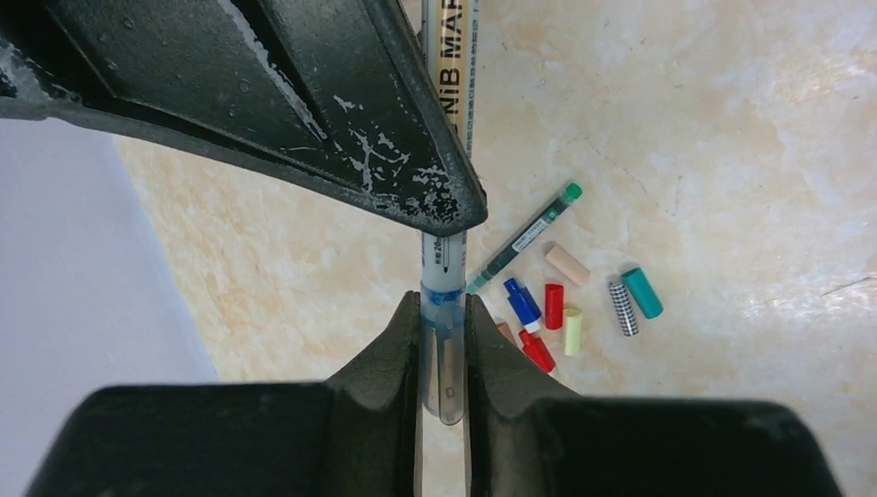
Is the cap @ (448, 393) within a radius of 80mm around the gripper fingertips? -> Yes.
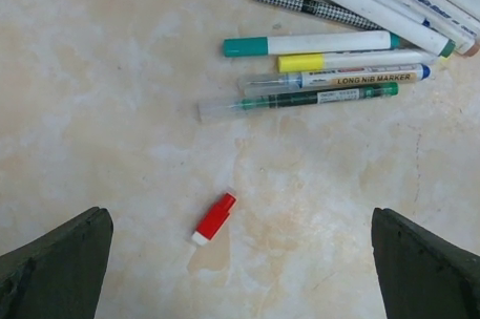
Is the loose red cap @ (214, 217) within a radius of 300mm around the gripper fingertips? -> Yes.
